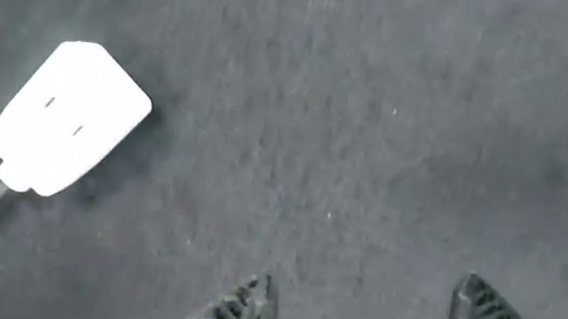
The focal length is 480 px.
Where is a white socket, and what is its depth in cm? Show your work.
Position in the image: (69, 118)
Opposite edges: (1, 181), (119, 64)
Span in pixels = sqrt((119 - 1)**2 + (181 - 64)**2) = 166 px
True span ~ 5.7 cm
Distance = focal length * true span / span in pixels = 480 * 5.7 / 166 = 16.5 cm
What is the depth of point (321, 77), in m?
0.171
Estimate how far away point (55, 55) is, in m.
0.158
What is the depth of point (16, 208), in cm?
18.6
